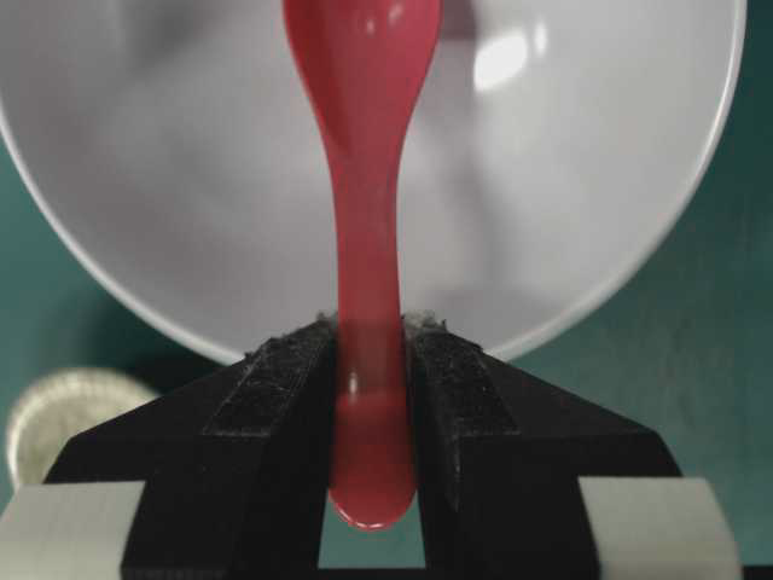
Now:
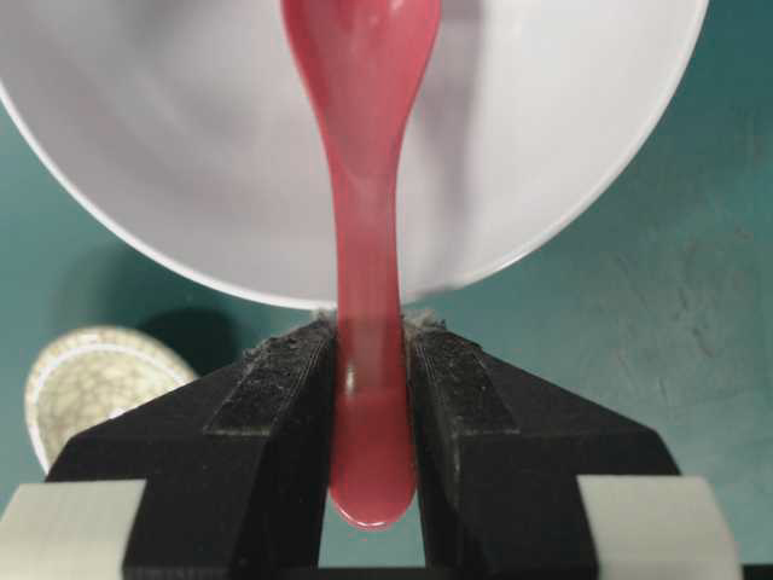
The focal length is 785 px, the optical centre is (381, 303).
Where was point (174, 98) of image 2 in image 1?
[179, 148]
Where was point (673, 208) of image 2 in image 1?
[666, 282]
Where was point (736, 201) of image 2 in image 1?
[727, 279]
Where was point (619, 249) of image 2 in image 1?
[610, 319]
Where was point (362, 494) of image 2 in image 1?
moved
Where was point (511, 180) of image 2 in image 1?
[513, 255]
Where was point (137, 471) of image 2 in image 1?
on the gripper
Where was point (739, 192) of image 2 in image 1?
[731, 272]
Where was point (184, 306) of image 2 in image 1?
[172, 347]
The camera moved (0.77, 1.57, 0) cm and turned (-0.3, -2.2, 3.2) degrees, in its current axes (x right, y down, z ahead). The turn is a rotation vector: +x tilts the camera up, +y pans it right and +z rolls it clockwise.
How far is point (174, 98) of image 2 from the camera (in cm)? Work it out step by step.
Match in image 1: (179, 148)
Lens distortion: small
Corrected for the turn = (179, 148) rotated by (0.3, 2.2, -3.2) degrees = (202, 156)
Parallax in y = 156 − 98 = 58 px
Pixels from centre = 156 − 303 = -147 px
Depth = (focal length × move down − pixels from centre × move ahead) ÷ parallax = (785 × 1.57 − (-147) × 0) ÷ 58 = (1232.45 − 0) ÷ 58 = 1232.45 ÷ 58 = 21.2 cm
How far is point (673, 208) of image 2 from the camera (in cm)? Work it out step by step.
Match in image 1: (666, 282)
Lens distortion: small
Corrected for the turn = (666, 282) rotated by (0.3, 2.2, -3.2) degrees = (699, 261)
Parallax in y = 261 − 208 = 53 px
Pixels from centre = 261 − 303 = -42 px
Depth = (focal length × move down − pixels from centre × move ahead) ÷ parallax = (785 × 1.57 − (-42) × 0) ÷ 53 = (1232.45 − 0) ÷ 53 = 1232.45 ÷ 53 = 23.3 cm
